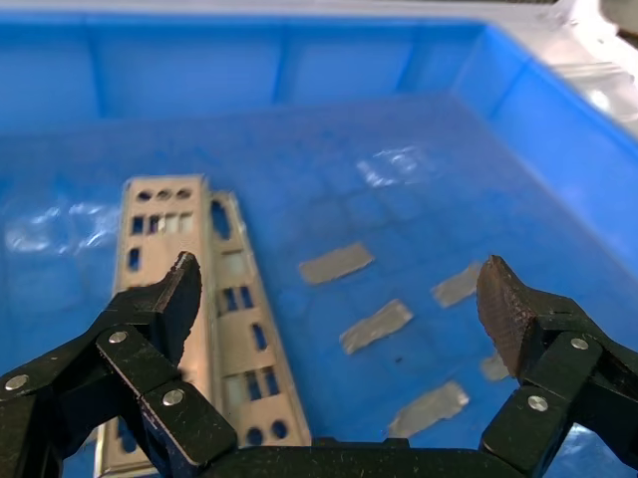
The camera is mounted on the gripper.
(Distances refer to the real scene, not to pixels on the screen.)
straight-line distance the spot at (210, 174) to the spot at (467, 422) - 20.7 cm
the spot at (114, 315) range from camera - 11.6 cm
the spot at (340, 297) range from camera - 24.3 cm
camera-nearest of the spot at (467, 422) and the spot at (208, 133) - The spot at (467, 422)
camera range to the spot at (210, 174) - 28.1 cm
